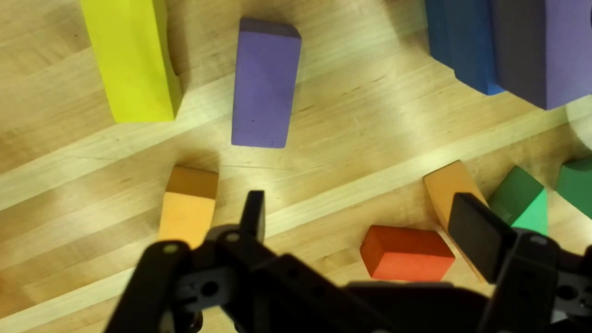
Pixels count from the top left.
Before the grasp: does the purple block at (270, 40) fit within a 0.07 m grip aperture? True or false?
True
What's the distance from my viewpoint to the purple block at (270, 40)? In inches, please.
8 in
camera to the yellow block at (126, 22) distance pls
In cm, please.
18 cm
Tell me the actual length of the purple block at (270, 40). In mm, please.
80 mm
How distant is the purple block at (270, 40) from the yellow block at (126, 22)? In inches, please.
3 in
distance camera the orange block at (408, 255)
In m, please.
0.31 m
